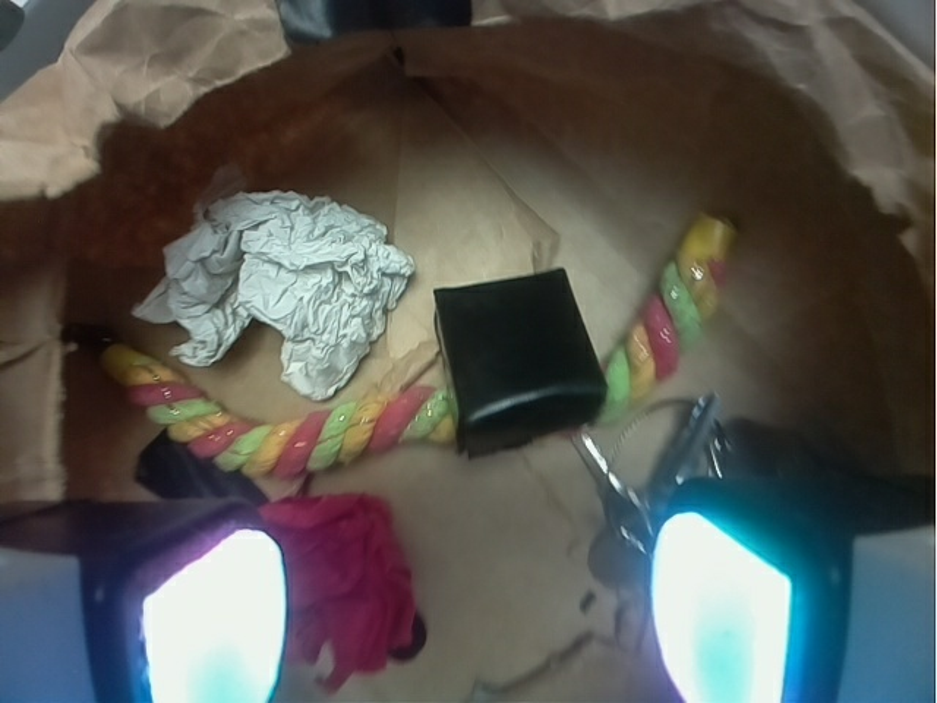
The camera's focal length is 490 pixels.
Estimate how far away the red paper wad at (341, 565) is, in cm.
13.5
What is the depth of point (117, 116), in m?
0.077
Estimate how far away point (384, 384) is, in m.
0.163
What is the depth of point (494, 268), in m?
0.165
